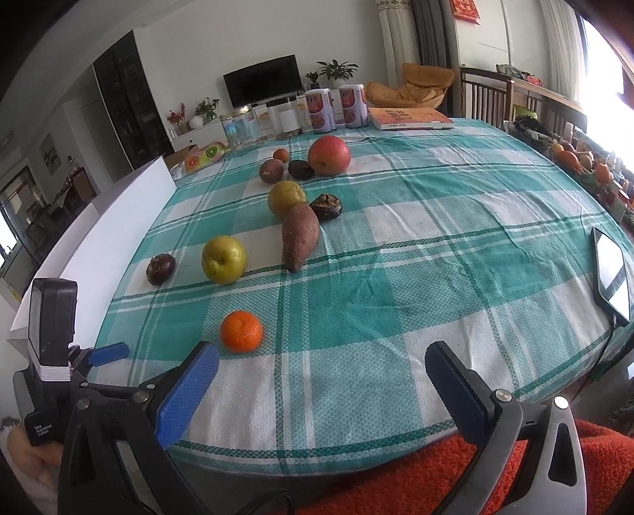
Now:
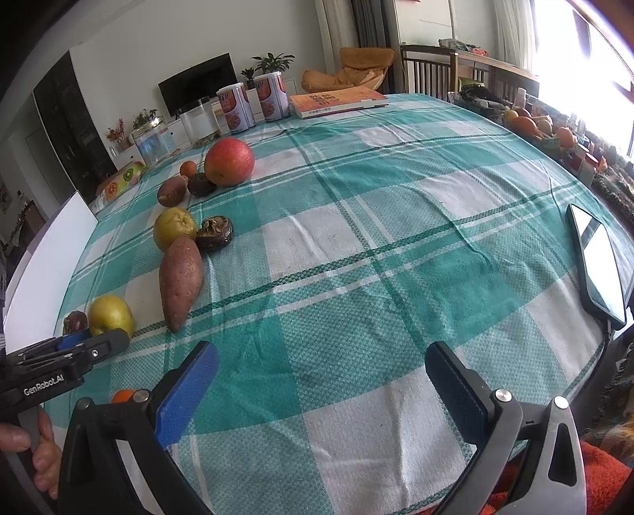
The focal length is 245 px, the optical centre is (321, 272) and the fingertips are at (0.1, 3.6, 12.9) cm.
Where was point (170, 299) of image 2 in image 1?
[297, 245]
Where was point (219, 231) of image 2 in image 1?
[333, 205]
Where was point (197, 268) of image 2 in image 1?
[317, 227]
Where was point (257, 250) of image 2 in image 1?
[362, 224]
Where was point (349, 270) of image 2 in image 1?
[433, 246]
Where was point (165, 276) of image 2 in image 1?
[292, 227]
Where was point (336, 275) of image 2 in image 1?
[424, 248]
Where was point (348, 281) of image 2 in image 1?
[433, 253]
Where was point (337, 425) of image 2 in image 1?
[427, 343]
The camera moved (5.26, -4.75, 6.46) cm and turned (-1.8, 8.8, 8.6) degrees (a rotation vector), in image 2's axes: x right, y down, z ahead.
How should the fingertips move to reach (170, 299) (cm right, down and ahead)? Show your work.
In image 1: (297, 245)
Lens distortion: too large to triangulate
Depth by eye ≈ 16.0 cm
Right of the camera ≈ -11.4 cm
Down from the camera ≈ 2.1 cm
From the fingertips = (right, down, depth) − fingertips = (-11.4, 2.1, 16.0) − (0.1, 3.6, 12.9) = (-11.5, -1.5, 3.1) cm
Would the fingertips close on that exact spot? no
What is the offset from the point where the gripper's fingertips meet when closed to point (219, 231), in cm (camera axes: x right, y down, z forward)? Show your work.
In image 1: (333, 205)
Lens distortion: too large to triangulate
Depth by eye ≈ 20.6 cm
Right of the camera ≈ -9.2 cm
Down from the camera ≈ -3.7 cm
From the fingertips = (right, down, depth) − fingertips = (-9.2, -3.7, 20.6) − (0.1, 3.6, 12.9) = (-9.3, -7.3, 7.7) cm
Would the fingertips close on that exact spot? no
